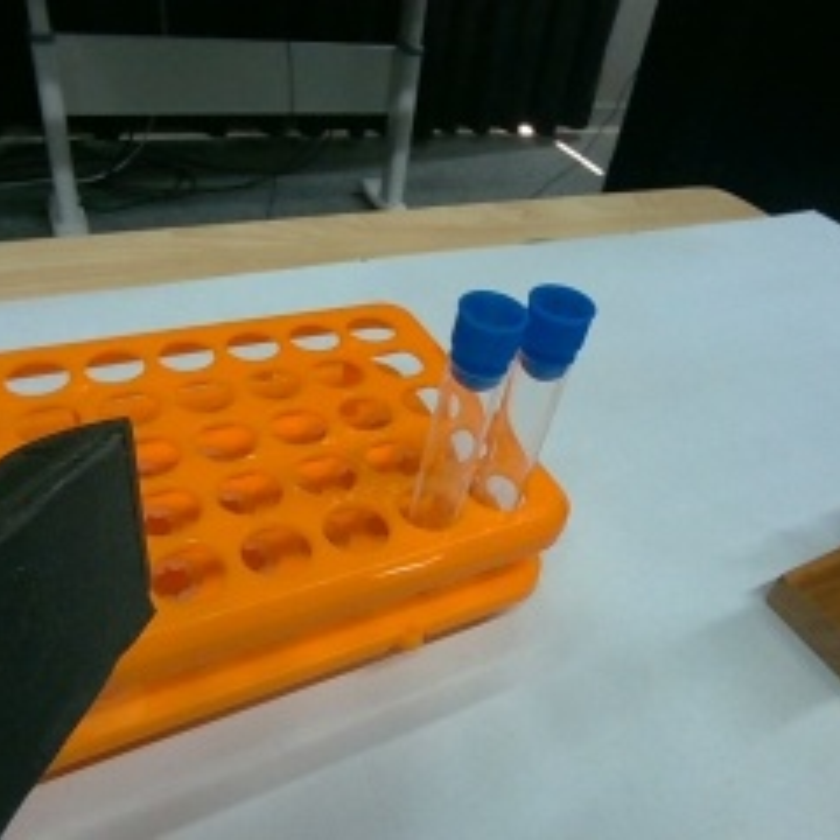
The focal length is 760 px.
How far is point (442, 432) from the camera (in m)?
0.19
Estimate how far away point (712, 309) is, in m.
0.45
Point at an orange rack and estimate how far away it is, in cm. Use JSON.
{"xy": [278, 404], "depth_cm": 24.1}
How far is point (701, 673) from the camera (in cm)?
24.6
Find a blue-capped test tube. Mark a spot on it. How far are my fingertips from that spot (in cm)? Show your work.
Where the fingertips would meet: pixel (509, 471), depth ≈ 11.4 cm
Blue-capped test tube: pixel (491, 316), depth ≈ 17.4 cm
Ahead = object depth - fingertip depth = 17.4 - 11.4 = 6.0 cm
Right of the fingertips ≈ 0.1 cm
Down from the fingertips ≈ -3.1 cm
Distance = √(ahead² + right² + down²) = √(6.0² + 0.1² + (-3.1)²) = 6.8 cm
